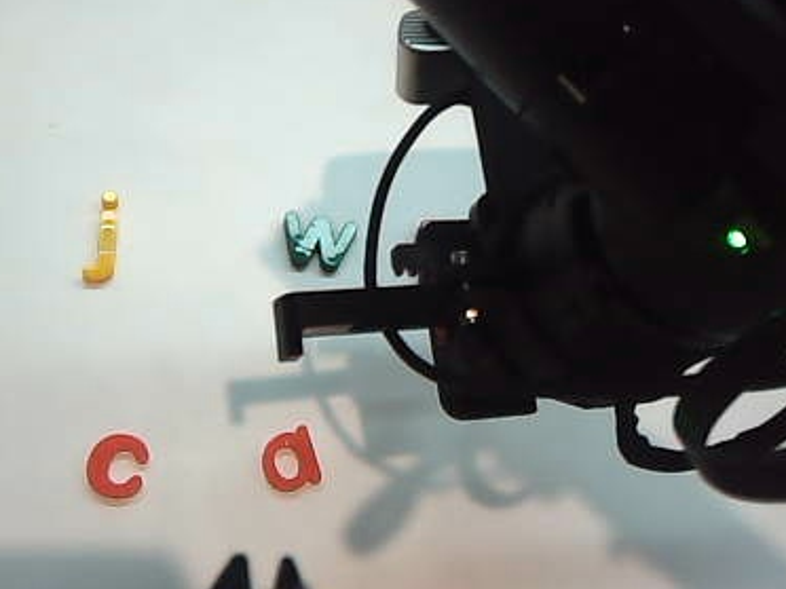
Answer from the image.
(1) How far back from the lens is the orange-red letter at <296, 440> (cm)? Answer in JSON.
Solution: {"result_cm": 38.3}
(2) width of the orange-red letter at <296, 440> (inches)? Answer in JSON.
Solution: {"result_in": 0.9}
